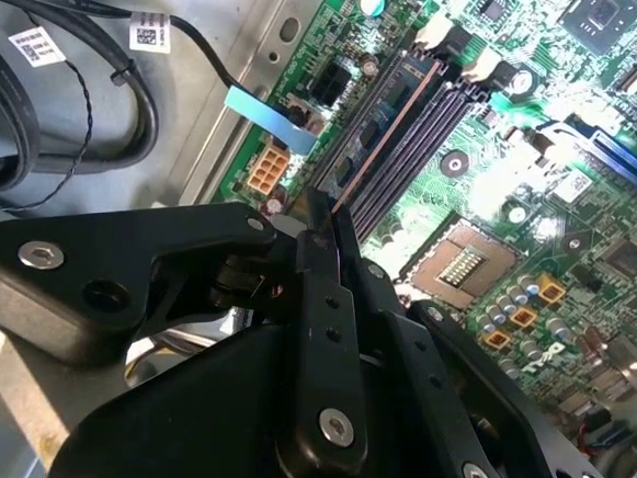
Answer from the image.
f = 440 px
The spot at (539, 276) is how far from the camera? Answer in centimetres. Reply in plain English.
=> I'd estimate 21.6 centimeters.
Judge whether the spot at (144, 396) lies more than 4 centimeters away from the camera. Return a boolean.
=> true
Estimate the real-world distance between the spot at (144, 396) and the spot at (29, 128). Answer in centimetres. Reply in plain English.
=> approx 14.0 centimeters
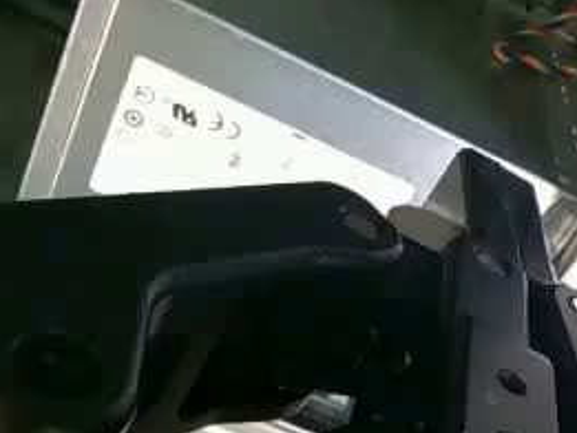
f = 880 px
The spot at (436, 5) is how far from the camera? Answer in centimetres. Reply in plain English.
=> I'd estimate 30.9 centimeters.
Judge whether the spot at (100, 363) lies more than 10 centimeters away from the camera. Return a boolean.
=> false
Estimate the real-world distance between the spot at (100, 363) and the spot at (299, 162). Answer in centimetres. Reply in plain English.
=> approx 16.2 centimeters
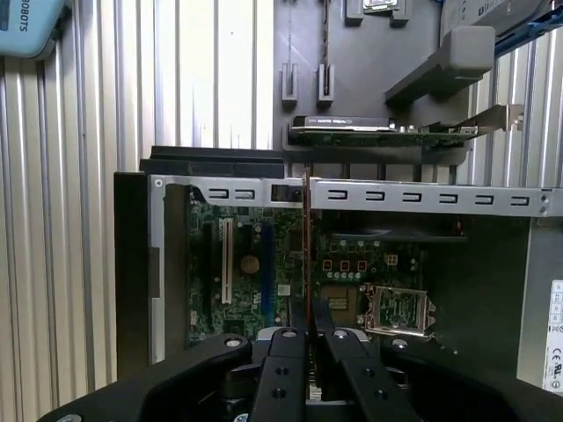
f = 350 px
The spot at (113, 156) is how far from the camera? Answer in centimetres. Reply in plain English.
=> I'd estimate 36.2 centimeters.
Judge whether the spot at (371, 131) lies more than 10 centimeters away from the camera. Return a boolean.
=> true
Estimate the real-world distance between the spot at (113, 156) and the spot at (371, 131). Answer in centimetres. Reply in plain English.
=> approx 26.1 centimeters
